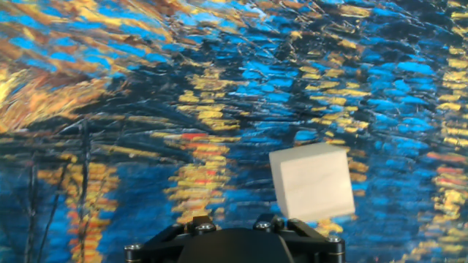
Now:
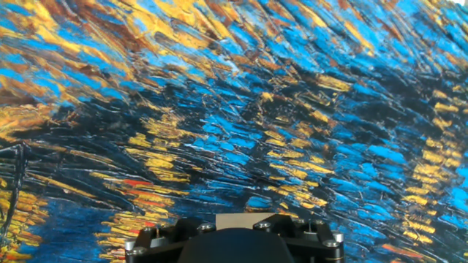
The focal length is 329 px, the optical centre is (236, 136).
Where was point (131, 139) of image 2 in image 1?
[181, 97]
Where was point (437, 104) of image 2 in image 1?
[453, 14]
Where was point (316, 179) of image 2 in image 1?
[355, 103]
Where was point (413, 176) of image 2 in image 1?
[443, 84]
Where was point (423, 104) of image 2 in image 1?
[440, 16]
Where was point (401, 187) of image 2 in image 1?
[433, 96]
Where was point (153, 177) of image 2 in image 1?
[207, 128]
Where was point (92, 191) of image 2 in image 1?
[156, 150]
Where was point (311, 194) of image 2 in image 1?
[353, 119]
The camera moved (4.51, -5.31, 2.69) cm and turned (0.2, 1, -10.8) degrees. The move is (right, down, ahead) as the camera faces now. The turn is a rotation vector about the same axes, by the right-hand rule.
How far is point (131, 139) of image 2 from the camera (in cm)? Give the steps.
Match in image 1: (181, 97)
Lens distortion: small
Without the rotation = (181, 97) rotated by (-0.2, -1, 10.8) degrees = (183, 88)
Parallax in x = 183 - 131 = 52 px
Pixels from centre = 183 - 236 = -53 px
Depth = (focal length * move right - pixels from centre * move ahead) / parallax = (329 * 4.51 - (-53) * 2.69) / 52 = (1483.79 - (-142.57)) / 52 = 1626.36 / 52 = 31.3 cm
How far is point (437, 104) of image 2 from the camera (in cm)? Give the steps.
Match in image 1: (453, 14)
Lens distortion: small
Without the rotation = (453, 14) rotated by (-0.2, -1, 10.8) degrees = (463, 58)
Parallax in y = 58 - 104 = -46 px
Pixels from centre = 58 - 136 = -78 px
Depth = (focal length * move down - pixels from centre * move ahead) / parallax = (329 * (-5.31) - (-78) * 2.69) / (-46) = (-1746.99 - (-209.82)) / (-46) = -1537.17 / (-46) = 33.4 cm
